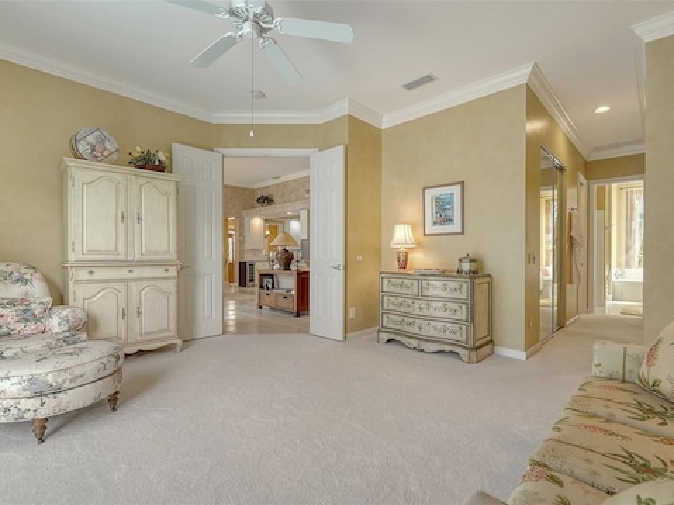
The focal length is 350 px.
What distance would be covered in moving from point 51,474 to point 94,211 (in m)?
2.29

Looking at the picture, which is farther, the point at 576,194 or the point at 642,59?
the point at 576,194

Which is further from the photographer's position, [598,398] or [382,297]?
[382,297]

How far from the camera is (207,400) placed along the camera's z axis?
2.57 meters

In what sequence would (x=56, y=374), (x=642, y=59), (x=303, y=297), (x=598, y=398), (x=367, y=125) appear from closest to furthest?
(x=598, y=398) → (x=56, y=374) → (x=642, y=59) → (x=367, y=125) → (x=303, y=297)

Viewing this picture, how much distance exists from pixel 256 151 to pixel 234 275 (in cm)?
698

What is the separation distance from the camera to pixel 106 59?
3.45 metres

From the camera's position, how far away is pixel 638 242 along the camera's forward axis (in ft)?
24.8

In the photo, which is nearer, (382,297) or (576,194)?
(382,297)

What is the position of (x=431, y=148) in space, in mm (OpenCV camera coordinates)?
(1163, -1273, 4241)

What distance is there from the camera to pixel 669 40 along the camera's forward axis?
101 inches

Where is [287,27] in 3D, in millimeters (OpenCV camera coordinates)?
(-305, -1423, 2229)

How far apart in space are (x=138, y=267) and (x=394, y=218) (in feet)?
9.88

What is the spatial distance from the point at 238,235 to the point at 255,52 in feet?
24.0

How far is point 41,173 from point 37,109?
1.98 ft

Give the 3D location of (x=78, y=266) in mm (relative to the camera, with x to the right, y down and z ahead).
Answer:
(-2275, 124, 3189)

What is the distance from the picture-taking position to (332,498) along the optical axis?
1.52 m

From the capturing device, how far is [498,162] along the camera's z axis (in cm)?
363

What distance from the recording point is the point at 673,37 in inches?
101

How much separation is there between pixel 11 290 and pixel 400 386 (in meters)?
3.16

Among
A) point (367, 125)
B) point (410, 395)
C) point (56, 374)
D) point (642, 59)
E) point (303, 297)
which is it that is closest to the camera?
point (56, 374)

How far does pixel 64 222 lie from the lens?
3424mm

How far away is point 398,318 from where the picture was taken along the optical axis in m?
3.97
